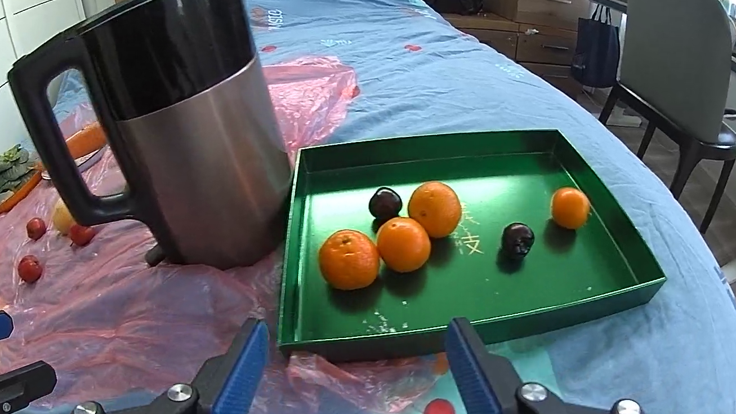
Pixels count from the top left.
Ranking the green tray and the kettle by distance from the camera, which comes out farther?
the green tray

please estimate depth for the smooth orange at (349, 255)
approx. 24.0cm

Find the true width of the smooth orange at (349, 255).
approx. 4.3cm

